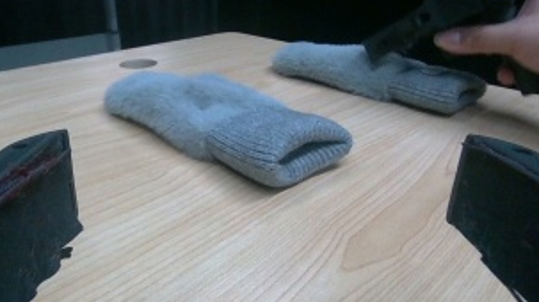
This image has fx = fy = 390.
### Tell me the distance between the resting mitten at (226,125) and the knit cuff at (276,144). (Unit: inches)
1.7 inches.

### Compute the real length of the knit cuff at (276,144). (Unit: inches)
3.8 inches.

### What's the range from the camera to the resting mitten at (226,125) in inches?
10.3 inches.

